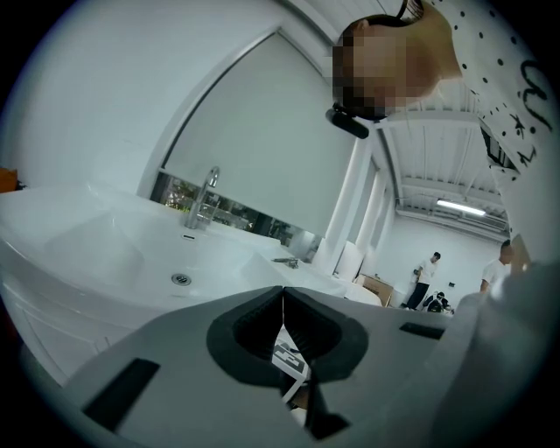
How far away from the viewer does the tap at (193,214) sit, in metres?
0.464
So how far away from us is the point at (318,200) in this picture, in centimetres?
126.4
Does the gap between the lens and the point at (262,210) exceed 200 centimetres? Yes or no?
no
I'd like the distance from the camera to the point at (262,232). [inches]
39.8
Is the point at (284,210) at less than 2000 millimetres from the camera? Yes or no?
yes
